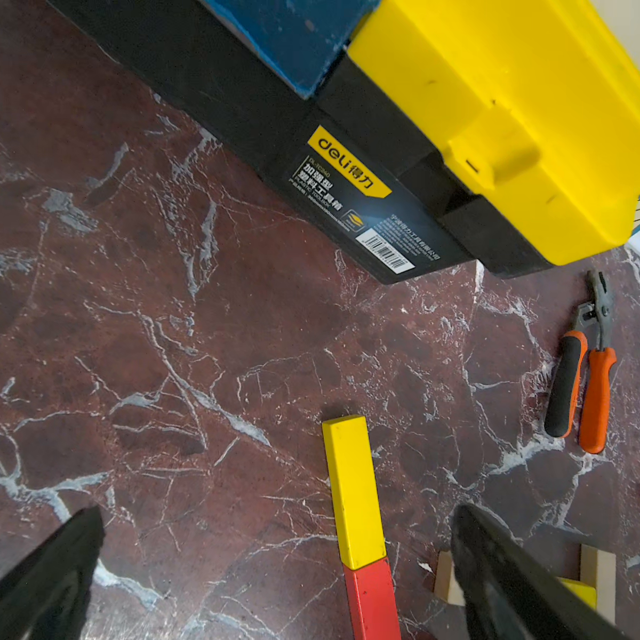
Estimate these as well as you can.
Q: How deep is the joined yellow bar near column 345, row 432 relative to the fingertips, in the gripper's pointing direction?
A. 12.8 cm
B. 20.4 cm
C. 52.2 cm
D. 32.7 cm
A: A
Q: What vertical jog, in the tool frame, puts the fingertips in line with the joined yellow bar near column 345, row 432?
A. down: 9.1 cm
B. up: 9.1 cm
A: A
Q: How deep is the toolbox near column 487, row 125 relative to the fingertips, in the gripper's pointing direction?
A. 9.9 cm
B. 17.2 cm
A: A
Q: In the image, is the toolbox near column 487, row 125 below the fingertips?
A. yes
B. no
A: B
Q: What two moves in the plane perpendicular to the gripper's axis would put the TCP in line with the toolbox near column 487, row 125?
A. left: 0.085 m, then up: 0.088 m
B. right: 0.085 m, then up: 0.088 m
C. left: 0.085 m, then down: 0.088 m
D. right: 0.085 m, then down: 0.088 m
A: B
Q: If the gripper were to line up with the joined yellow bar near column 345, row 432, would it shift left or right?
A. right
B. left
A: A
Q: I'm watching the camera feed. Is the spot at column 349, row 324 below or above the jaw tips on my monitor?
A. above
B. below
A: A
